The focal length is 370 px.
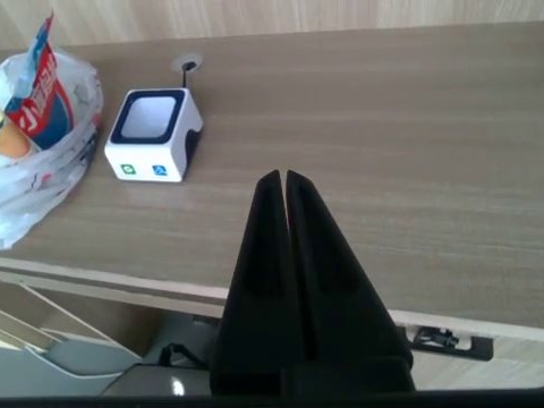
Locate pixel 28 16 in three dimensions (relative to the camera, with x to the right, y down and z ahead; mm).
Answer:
(-476, -369, 693)

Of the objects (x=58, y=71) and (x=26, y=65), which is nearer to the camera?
(x=26, y=65)

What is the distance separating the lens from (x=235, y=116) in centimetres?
54.6

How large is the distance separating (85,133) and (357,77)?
16.23 inches

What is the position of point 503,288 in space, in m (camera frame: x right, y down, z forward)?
(0.213, 0.078, 0.353)

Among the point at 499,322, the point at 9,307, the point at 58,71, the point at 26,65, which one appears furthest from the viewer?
the point at 9,307

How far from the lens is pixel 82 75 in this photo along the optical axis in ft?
1.85

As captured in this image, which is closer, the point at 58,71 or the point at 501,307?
the point at 501,307

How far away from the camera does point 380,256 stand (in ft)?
1.25

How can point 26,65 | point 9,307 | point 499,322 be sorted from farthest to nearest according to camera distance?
point 9,307
point 26,65
point 499,322

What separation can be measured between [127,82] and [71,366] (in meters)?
0.85

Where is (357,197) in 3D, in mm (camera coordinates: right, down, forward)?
(97, -7, 429)

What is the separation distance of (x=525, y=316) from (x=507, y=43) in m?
0.43

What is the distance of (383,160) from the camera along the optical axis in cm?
46.0

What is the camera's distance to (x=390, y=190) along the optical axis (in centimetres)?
43.1

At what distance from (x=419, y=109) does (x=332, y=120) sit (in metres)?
0.12

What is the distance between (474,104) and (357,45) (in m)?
0.22

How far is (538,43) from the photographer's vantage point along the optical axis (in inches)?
21.86

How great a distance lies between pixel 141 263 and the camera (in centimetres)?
40.9

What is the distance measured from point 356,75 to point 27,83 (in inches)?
17.63

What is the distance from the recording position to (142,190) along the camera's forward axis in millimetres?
476

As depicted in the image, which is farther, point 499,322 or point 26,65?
point 26,65

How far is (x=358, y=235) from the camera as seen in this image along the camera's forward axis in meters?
0.40
